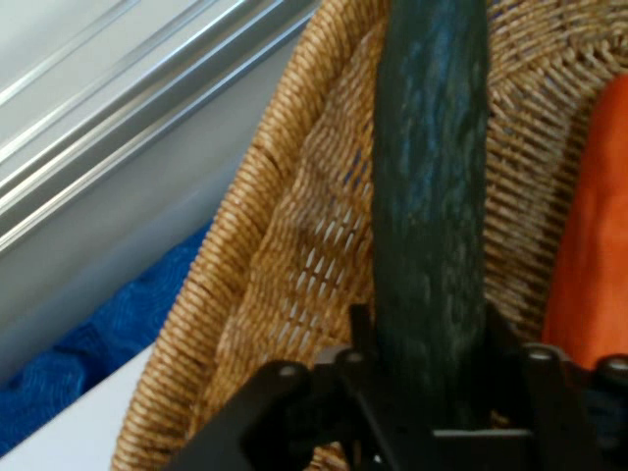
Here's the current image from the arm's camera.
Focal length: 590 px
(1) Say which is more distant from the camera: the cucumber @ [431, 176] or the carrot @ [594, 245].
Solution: The carrot.
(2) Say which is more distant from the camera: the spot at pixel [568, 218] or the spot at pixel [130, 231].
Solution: The spot at pixel [130, 231].
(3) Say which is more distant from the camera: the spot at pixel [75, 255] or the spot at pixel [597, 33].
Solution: The spot at pixel [75, 255].
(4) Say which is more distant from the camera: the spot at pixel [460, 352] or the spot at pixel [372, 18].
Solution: The spot at pixel [372, 18].
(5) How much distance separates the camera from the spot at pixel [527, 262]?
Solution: 9.2 inches.
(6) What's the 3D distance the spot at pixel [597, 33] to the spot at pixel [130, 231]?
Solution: 13.8 inches.
